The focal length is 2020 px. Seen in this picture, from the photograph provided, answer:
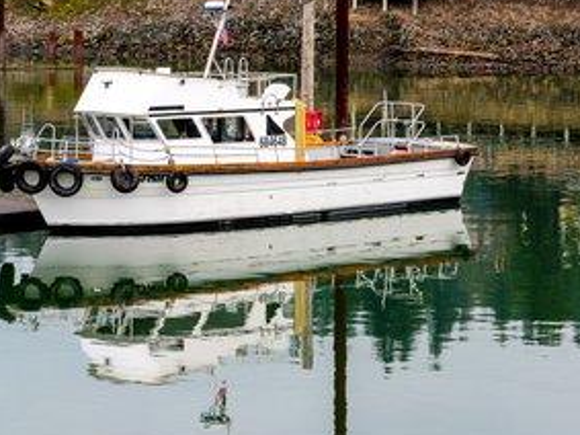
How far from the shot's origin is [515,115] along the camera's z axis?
70850mm

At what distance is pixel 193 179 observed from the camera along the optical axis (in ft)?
148

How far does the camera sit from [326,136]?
56302mm

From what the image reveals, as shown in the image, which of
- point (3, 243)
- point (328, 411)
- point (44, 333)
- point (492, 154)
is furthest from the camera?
point (492, 154)

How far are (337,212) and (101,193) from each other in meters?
6.21

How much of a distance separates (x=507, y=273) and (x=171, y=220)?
25.6 ft

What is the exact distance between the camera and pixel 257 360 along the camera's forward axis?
115 ft

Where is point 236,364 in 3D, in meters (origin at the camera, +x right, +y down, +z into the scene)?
(-0.92, 2.52, 34.75)

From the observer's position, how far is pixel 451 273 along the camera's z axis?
43.1 metres

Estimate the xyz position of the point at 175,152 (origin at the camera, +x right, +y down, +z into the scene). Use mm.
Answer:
(-2571, -1445, 45152)

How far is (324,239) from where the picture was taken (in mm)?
46319

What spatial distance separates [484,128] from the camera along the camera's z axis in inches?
2641

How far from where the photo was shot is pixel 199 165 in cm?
4511

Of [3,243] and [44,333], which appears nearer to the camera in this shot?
[44,333]

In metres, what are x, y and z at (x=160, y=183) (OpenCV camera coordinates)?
(-2.88, -0.75, 44.98)

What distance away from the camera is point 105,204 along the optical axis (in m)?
45.0

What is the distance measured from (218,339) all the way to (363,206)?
12477mm

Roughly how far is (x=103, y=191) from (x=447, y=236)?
8297 mm

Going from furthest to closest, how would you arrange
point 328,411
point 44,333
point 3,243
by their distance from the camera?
point 3,243
point 44,333
point 328,411

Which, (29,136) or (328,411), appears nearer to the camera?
(328,411)

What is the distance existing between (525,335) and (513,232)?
1125 centimetres

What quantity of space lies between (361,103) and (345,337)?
37.0m
